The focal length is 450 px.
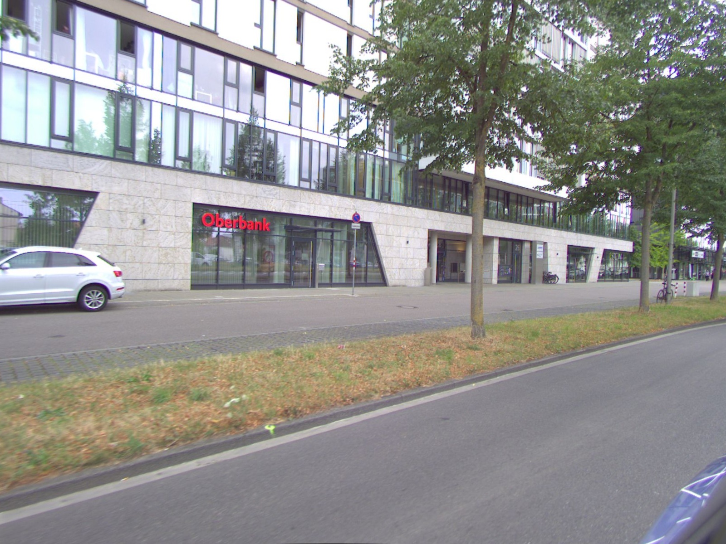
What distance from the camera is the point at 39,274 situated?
415 inches

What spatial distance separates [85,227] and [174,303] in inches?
194

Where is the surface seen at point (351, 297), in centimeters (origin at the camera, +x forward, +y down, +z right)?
(1825, 98, -47)

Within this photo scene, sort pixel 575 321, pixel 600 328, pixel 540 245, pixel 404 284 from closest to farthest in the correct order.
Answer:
pixel 600 328
pixel 575 321
pixel 404 284
pixel 540 245

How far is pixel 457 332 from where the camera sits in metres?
8.99

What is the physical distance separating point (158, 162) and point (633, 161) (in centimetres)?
1741

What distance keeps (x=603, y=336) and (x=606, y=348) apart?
68cm

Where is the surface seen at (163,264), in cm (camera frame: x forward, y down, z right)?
(1718, -27, -782)

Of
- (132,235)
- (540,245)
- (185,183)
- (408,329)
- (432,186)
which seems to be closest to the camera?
(408,329)

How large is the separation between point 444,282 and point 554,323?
19.4 meters

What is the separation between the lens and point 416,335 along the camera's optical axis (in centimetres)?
883

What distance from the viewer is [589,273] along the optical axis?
1790 inches

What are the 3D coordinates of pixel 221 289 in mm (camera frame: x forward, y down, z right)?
(18939, 695, -6059)

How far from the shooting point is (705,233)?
23.7 meters

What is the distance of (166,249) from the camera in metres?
17.3

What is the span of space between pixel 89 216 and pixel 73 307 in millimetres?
4950

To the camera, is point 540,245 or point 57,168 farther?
point 540,245

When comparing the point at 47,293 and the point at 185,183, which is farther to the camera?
the point at 185,183

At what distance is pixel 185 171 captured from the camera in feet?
57.9

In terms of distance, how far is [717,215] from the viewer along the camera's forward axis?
19.9 m

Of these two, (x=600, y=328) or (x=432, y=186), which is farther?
(x=432, y=186)

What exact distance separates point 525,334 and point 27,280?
11492 mm

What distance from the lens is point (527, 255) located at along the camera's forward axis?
1469 inches
